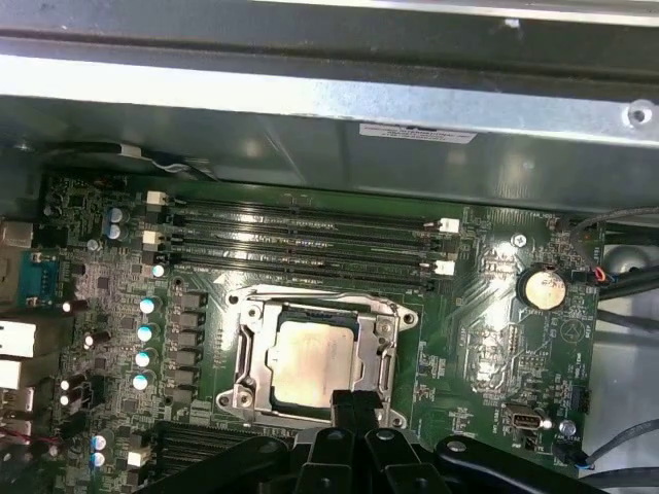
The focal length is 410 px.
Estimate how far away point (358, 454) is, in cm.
11.3
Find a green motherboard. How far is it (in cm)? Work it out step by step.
Location: (492, 287)
Opposite edges: (74, 333), (589, 365)
Apparent size = sqrt((589 - 74)**2 + (365 - 333)**2) = 516 px
Actual size ~ 28.3 cm
Depth = focal length * actual size / apparent size = 410 * 28.3 / 516 = 22.5 cm
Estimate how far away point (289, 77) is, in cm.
6.9
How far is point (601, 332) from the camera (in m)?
0.226
